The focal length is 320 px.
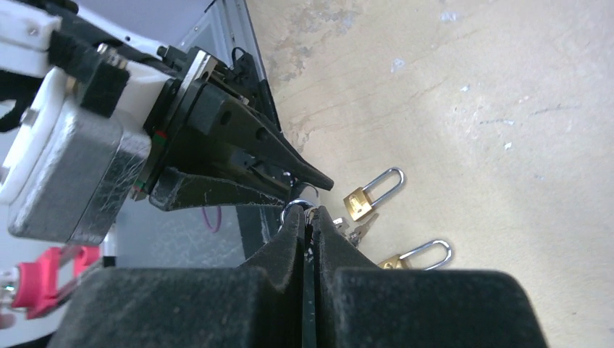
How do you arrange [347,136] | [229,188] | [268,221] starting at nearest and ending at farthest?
[229,188] → [347,136] → [268,221]

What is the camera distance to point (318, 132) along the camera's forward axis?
1.359 ft

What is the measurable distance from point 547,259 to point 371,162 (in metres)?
0.184

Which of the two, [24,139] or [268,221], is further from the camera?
[268,221]

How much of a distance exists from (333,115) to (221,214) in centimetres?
23.4

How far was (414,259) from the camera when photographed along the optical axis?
12.19 inches

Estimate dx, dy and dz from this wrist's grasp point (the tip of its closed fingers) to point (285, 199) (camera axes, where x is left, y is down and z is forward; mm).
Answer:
(17, -2, 62)

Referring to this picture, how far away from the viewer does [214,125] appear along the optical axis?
0.146 meters

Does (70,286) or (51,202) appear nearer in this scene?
(51,202)

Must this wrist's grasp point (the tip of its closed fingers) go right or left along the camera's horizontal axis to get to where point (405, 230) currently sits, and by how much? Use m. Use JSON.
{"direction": "right", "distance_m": 0.096}

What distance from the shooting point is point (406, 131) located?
13.33 inches

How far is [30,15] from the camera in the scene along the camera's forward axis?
82 mm

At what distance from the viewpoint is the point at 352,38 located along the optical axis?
0.407 m

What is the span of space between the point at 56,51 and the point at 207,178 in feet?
0.285

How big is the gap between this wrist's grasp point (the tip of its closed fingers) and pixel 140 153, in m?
0.077

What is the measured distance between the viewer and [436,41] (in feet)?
1.103

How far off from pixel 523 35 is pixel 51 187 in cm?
35.9

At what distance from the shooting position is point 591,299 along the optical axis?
22.8 centimetres

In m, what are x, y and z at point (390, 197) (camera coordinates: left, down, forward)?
(-0.083, 0.020, 0.337)

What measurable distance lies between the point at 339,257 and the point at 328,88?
36.0cm

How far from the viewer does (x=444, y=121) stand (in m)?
0.316

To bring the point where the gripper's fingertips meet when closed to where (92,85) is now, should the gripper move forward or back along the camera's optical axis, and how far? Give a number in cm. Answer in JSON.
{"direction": "back", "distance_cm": 6.1}

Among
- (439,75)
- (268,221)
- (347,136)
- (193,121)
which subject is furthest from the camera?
(268,221)

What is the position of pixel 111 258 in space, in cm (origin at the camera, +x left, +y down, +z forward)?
(44.1, 17.3, 68.3)

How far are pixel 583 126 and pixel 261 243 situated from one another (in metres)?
0.362

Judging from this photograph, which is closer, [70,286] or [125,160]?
[125,160]

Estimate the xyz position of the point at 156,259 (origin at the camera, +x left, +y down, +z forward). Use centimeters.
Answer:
(29.1, 15.0, 58.3)
